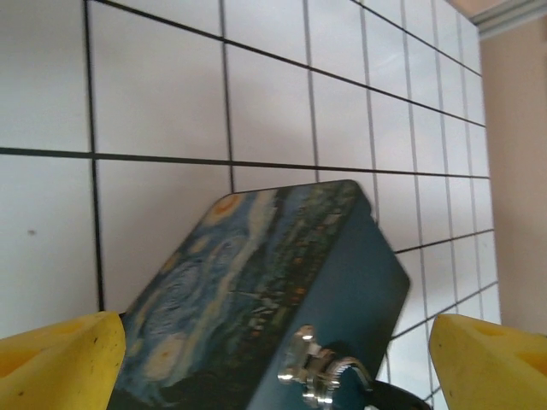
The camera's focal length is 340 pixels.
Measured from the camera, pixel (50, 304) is 18.5 centimetres away.
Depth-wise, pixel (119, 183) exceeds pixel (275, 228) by 3.0 centimetres.
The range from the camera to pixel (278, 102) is 30.4 centimetres.
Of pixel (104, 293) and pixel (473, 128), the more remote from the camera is pixel (473, 128).
